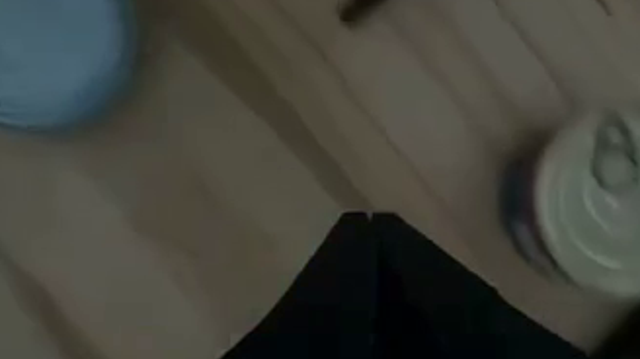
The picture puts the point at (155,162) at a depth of 286 mm.
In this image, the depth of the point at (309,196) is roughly 298 mm.
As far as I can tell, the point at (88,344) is 280 mm from the camera.
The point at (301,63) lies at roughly 297 mm from the camera.
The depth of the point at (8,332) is 274 mm.
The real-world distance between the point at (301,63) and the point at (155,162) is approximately 82 mm.
